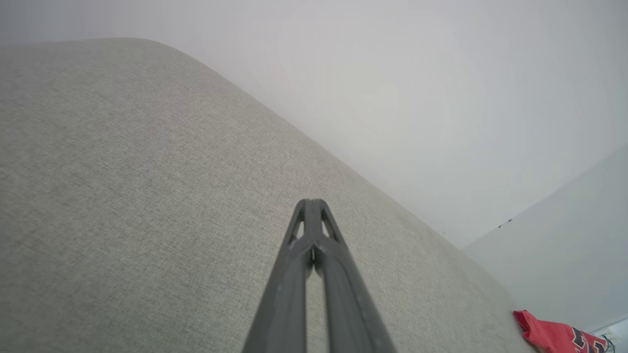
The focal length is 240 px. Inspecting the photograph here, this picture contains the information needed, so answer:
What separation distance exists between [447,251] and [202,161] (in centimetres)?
47.7

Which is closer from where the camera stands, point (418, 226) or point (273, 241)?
point (273, 241)

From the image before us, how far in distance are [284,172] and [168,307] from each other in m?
0.193

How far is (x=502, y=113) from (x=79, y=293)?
78.9 cm

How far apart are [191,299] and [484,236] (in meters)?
0.937

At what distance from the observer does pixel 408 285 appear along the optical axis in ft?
1.003

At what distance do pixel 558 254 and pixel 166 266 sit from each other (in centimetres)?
119.3

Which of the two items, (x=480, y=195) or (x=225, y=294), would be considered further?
(x=480, y=195)

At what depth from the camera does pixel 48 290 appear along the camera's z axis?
0.424 feet

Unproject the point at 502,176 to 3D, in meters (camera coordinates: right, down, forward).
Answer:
(0.541, 0.027, 0.680)

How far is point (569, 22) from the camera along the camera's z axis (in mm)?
459

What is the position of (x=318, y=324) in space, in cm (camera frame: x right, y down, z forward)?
(0.5, 13.2, 20.1)

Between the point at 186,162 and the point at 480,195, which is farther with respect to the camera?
the point at 480,195

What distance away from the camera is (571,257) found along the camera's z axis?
0.801 meters

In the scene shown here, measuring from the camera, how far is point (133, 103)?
0.258 m

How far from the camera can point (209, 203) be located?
0.221m

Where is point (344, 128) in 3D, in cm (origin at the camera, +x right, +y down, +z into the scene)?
(8.2, -10.3, 64.3)

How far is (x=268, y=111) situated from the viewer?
45.3cm

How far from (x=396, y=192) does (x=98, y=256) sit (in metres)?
0.700

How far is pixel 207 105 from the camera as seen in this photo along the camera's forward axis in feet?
1.106

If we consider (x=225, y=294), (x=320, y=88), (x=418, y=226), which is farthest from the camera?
(x=320, y=88)

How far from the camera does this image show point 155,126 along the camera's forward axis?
0.818 feet

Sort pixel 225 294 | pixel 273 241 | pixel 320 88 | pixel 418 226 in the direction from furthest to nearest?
pixel 320 88 > pixel 418 226 > pixel 273 241 > pixel 225 294
